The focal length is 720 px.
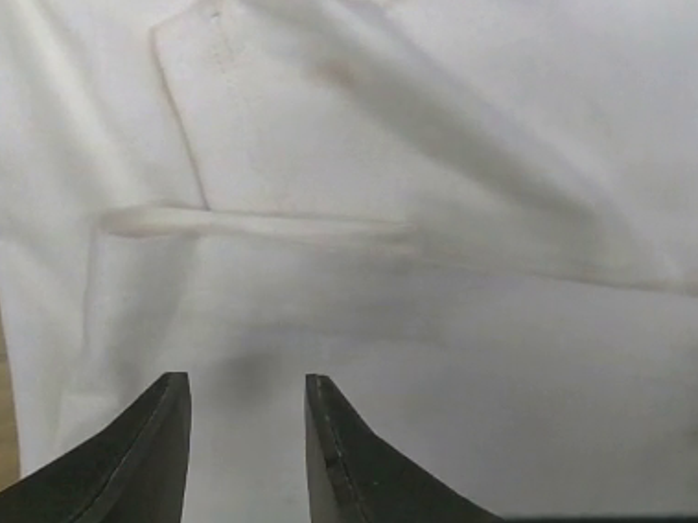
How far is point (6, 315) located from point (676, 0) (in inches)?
7.90

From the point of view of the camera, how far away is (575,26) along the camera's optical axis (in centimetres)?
20.3

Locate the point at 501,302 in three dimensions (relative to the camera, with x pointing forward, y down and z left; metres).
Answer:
(0.204, 0.012, -0.042)

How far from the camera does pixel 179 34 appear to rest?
7.55 inches

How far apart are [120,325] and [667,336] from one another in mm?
152

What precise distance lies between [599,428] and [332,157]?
4.21 inches

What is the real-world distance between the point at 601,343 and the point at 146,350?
0.415 feet

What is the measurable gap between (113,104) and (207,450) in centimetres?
9.8

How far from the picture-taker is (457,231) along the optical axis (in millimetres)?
202

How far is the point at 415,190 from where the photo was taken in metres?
0.200

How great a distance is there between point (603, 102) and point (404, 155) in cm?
5.6

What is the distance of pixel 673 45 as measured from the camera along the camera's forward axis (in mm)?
206

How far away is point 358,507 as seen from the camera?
0.080 metres

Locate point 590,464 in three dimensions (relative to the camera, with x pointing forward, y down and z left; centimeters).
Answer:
(20.9, 5.8, -6.8)

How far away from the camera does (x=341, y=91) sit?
197 millimetres

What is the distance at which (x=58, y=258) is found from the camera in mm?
190

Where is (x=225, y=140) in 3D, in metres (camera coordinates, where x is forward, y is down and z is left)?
(0.194, -0.032, 0.034)

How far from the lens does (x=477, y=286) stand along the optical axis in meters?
0.203
